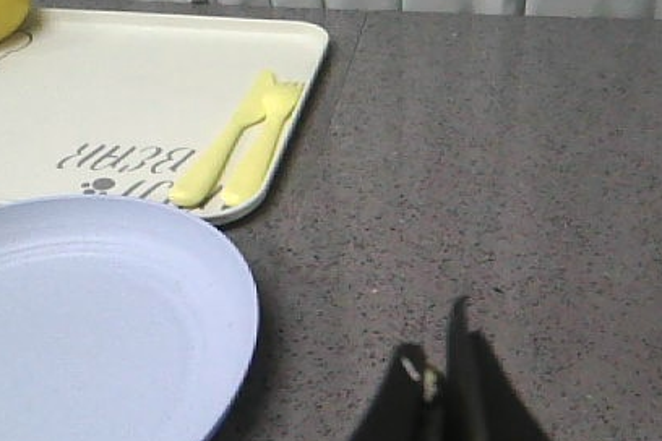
the plate at (85, 325) camera depth:
41.2cm
the plate at (85, 325) left-right relation to gripper:
Left
